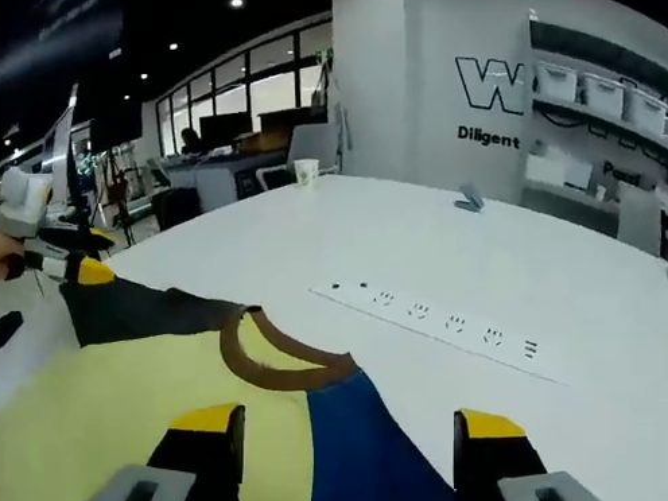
Query: Estimate the camera's range to the spot at pixel <377, 340>. (Unit: inches) Leave out the unit.
Result: 9.5
Query: What is the distance between the camera and the spot at pixel <459, 210>? (Unit: inches) Leave out the unit.
Result: 21.6
Query: Can you tell how far the spot at pixel <473, 340> is from the camera? (Unit: inches) Leave out the unit.
Result: 9.1
Query: Distance of the spot at pixel <268, 353> from camera < 12 inches? Return a boolean.
Result: true
Query: Can you tell how far the spot at pixel <251, 427> is from the camera? (Unit: inches) Leave out the unit.
Result: 6.3
Query: Find the distance between the spot at pixel <221, 279> and the spot at pixel <377, 340>. (Unit: inches) Leave out the unit.
Result: 8.1
Query: Any idea how far the spot at pixel <459, 210> is from the spot at pixel <473, 340>? (Unit: inches) Leave out the unit.
Result: 15.0
Query: Which would the camera see as farther away: the spot at pixel <353, 318> or the spot at pixel <221, 279>?
Result: spot at pixel <221, 279>
